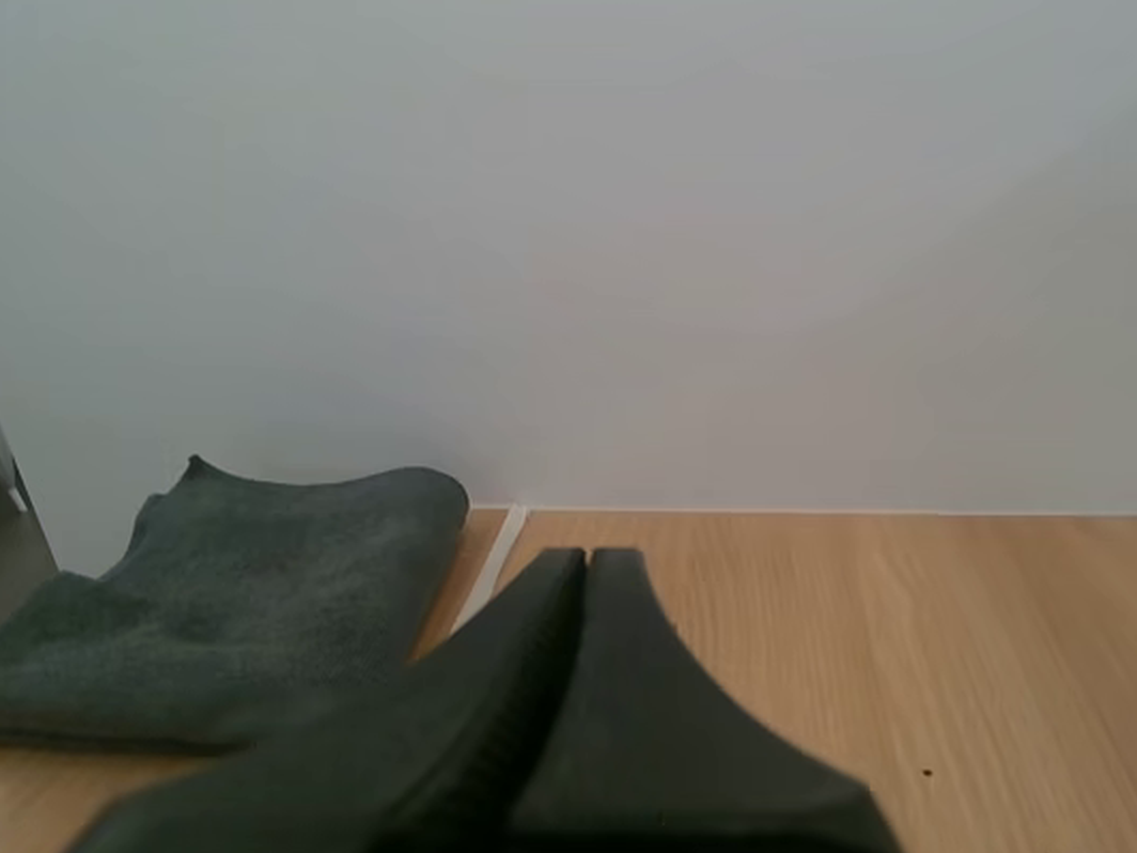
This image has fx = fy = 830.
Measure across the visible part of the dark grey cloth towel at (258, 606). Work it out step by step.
Actual span ≈ 16.6 cm
Edges: (35, 596), (425, 615)
Span in the image = √((425 - 35)² + (615 - 596)²) = 390 px
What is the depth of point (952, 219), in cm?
43.5
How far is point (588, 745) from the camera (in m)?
0.06
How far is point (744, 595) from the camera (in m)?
0.43
